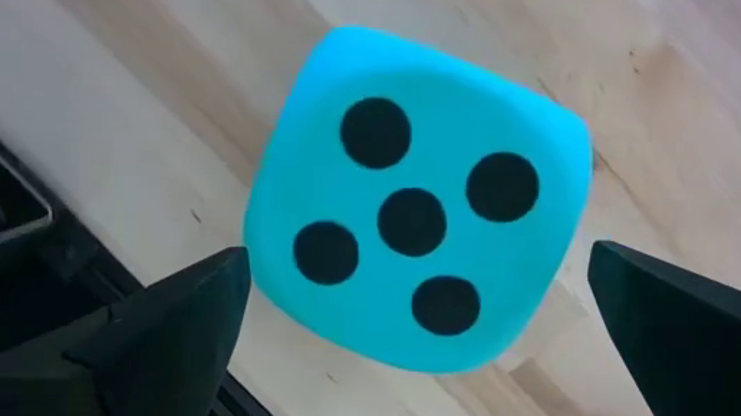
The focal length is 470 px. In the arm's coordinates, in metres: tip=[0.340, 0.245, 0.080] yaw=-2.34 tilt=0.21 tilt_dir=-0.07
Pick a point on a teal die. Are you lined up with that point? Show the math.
Teal die: at (411, 224)
Spot straight below the gripper: (435, 257)
Error right in the image ≈ -0.006 m
Error up in the image ≈ 0.008 m
Image right, in the arm's axes = (cos(yaw), sin(yaw)) = (cos(-2.34), sin(-2.34)) = (-0.696, -0.718)
Image up, in the arm's axes = (-sin(yaw), cos(yaw)) = (0.718, -0.696)
Move = error right × image right + error up × image up = -0.006 × (-0.696, -0.718) + 0.008 × (0.718, -0.696) = (0.010, -0.001) m
Target = tip + move = (0.340, 0.245) + (0.010, -0.001) = (0.350, 0.244) m
Distance to move = √(0.010² + (-0.001)²) = 0.010 m
Lined up (within 0.02 m)? 0.010 < 0.02, so yes
